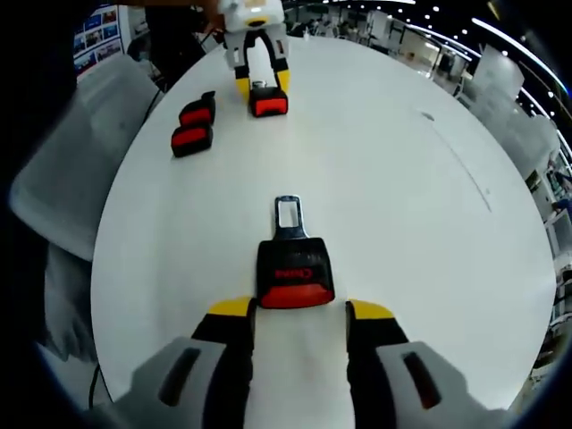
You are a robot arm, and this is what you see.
distance camera to the surface at (165, 98)	301 mm.
distance camera to the surface at (443, 169)	215 mm.
distance camera to the surface at (239, 65)	200 mm.
distance camera to the surface at (389, 122)	257 mm.
distance camera to the surface at (410, 248)	152 mm.
distance camera to the surface at (357, 80)	357 mm.
Distance (the surface at (165, 98), the surface at (239, 65))	249 mm.
